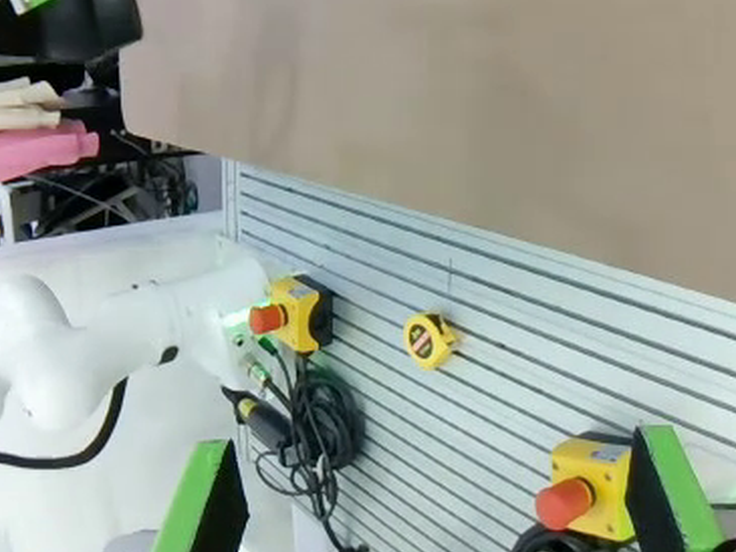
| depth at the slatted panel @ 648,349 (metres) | 0.590 |
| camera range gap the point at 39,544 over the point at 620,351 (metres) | 1.362 |
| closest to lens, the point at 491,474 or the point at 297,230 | point at 491,474 |
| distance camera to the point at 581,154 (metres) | 0.445 |
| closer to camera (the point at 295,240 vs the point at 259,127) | point at 259,127 |
